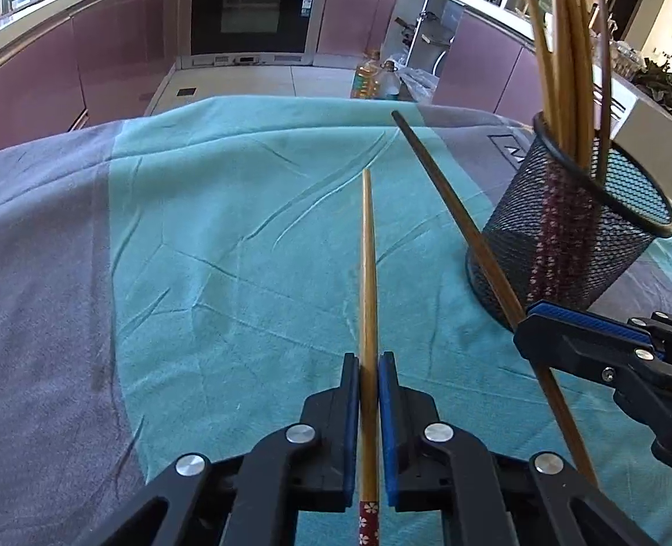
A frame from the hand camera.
the teal-grey cloth at <72, 259> observed depth	15.2 cm
further back: the flower-ended chopstick at <368, 276> or point <192, 69>	Point <192, 69>
point <274, 66> distance from lens	196.6 cm
